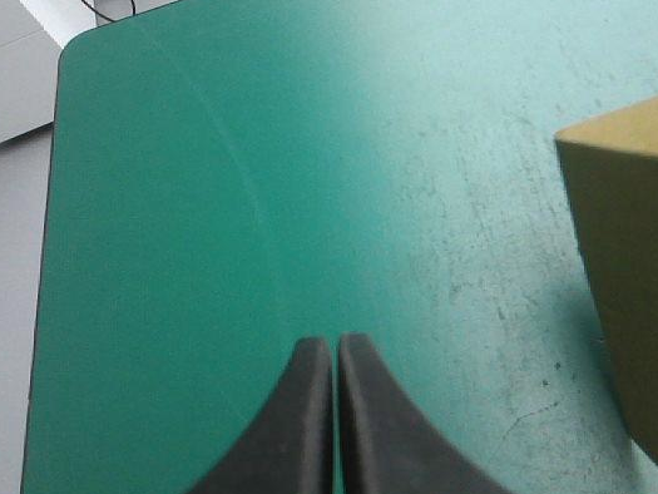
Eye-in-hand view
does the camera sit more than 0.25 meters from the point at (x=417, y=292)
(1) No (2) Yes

(2)

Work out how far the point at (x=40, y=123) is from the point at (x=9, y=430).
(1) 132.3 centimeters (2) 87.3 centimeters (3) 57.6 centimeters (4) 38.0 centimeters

(2)

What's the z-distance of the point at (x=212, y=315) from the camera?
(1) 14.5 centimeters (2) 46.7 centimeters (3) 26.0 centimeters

(2)

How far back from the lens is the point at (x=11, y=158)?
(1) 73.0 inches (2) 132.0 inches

(1)

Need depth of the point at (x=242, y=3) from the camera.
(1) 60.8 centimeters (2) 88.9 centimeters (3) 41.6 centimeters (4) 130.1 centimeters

(1)

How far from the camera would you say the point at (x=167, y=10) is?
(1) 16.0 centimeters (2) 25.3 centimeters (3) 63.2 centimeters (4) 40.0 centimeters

(3)

